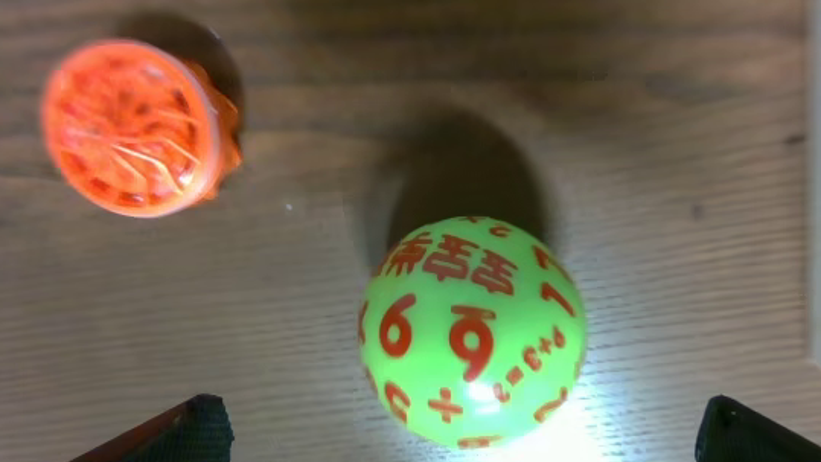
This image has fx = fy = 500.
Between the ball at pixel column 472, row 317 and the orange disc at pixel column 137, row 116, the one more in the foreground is the ball.
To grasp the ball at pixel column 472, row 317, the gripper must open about 59mm.
